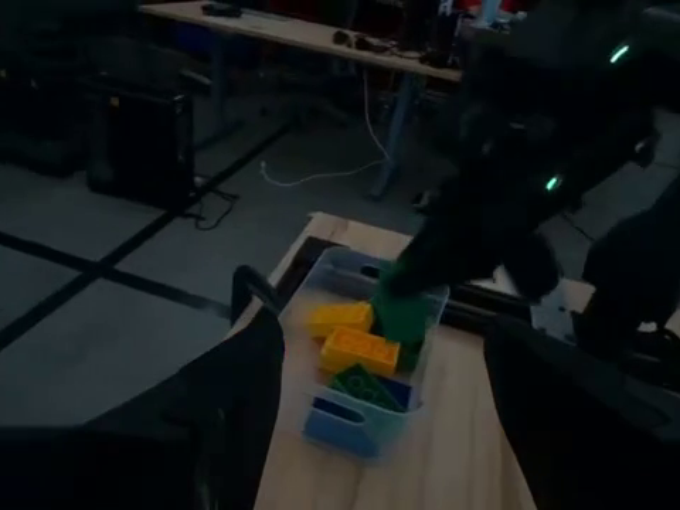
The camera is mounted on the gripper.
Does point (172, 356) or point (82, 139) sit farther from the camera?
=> Point (82, 139)
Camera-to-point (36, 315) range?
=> 1.55 meters
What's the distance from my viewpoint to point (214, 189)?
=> 2.49 meters
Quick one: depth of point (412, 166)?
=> 3.15 meters
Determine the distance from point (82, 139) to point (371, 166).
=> 1.68 meters
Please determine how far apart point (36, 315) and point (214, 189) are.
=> 1.15 meters
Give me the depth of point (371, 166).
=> 3.07 meters
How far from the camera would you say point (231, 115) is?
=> 3.42 meters
